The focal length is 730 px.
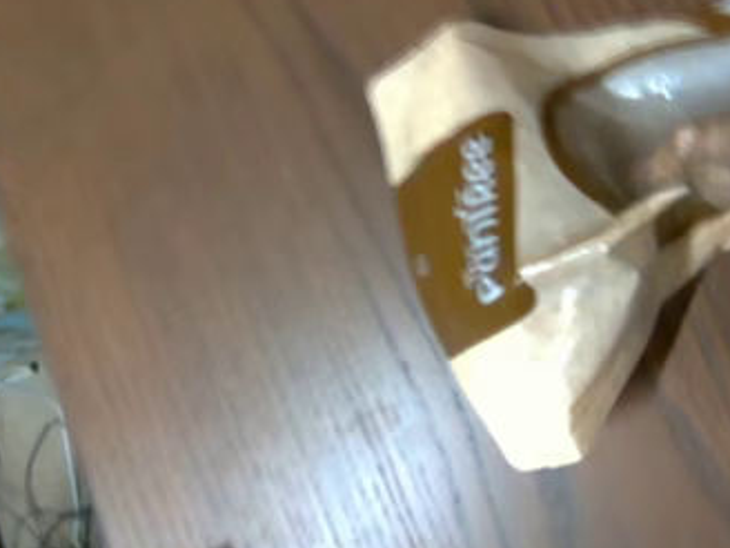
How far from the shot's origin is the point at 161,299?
12.81 inches

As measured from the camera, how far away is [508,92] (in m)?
0.232

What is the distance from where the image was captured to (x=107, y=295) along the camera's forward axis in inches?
13.26

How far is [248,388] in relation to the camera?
0.310 meters

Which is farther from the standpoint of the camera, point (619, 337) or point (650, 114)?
point (650, 114)

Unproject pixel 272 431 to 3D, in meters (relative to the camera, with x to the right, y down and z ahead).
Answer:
(-0.040, 0.067, 0.306)

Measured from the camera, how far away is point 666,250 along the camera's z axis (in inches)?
8.69

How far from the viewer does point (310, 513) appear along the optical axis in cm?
30.1

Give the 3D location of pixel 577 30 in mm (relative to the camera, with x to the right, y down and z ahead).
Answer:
(75, -86, 260)

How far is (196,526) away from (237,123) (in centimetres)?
18.0

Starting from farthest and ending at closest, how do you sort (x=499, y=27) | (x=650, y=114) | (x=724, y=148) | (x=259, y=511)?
(x=259, y=511) > (x=499, y=27) > (x=650, y=114) > (x=724, y=148)

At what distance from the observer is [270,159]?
0.304 m

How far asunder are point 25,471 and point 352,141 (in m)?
1.357

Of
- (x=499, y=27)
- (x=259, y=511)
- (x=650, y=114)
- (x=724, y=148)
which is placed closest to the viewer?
(x=724, y=148)

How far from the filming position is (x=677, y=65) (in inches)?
9.28

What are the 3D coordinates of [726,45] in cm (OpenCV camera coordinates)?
(11.2, -7.1, 23.0)

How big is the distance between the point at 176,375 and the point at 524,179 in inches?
7.29

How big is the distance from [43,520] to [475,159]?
4.662ft

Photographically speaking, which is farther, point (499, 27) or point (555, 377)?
point (499, 27)

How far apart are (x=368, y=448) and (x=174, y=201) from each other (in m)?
0.138

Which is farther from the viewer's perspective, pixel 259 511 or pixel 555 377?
pixel 259 511

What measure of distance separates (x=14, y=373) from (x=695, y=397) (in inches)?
54.82

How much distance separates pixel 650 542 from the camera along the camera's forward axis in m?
0.255
